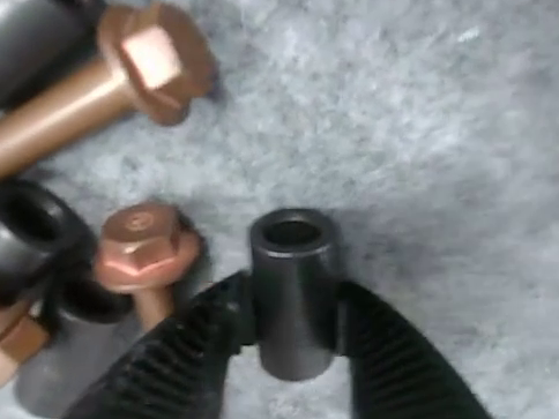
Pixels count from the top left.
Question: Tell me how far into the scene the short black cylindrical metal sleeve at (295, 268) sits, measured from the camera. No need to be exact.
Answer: 104 millimetres

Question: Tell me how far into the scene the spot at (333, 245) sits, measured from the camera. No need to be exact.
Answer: 109 millimetres

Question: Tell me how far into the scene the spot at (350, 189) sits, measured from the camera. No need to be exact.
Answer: 112 millimetres

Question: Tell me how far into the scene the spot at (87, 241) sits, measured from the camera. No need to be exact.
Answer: 124 millimetres

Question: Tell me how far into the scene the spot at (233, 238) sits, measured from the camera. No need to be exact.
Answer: 121 millimetres

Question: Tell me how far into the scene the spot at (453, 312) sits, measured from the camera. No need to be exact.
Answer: 126 millimetres

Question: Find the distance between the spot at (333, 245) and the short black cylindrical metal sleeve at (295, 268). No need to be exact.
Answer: 10 millimetres

